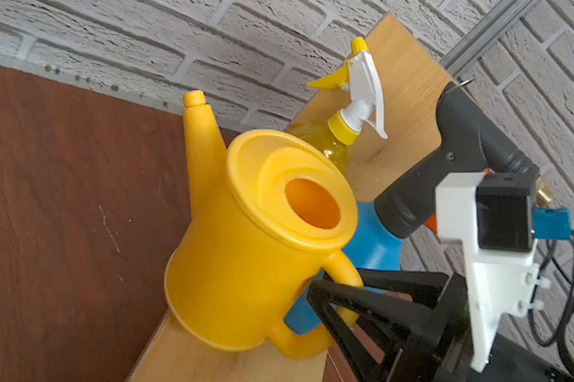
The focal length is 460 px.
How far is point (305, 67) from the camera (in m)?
0.721
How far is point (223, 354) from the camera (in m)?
0.367
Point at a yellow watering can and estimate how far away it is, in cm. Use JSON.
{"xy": [273, 224], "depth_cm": 26.8}
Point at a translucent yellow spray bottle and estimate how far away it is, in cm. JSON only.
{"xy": [332, 134], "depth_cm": 45.0}
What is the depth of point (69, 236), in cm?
42.1
